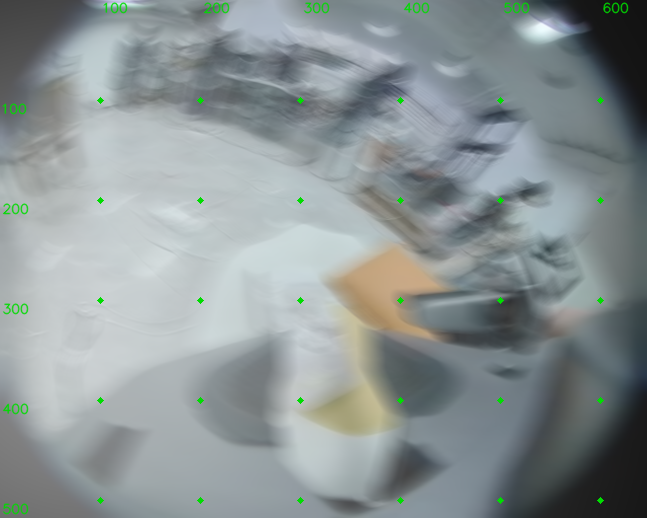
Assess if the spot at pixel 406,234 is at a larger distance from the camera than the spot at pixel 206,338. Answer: yes
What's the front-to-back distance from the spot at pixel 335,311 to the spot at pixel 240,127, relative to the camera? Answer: 143.4 cm
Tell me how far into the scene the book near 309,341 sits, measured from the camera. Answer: 25.9 cm
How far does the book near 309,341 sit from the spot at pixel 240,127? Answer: 295.6 cm
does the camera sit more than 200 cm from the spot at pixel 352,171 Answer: no
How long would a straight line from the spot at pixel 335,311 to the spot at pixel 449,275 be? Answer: 181.1 cm
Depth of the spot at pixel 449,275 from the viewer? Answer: 145.2 cm
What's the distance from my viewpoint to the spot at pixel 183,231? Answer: 49.1 cm
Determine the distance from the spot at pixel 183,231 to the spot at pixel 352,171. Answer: 165.0 cm
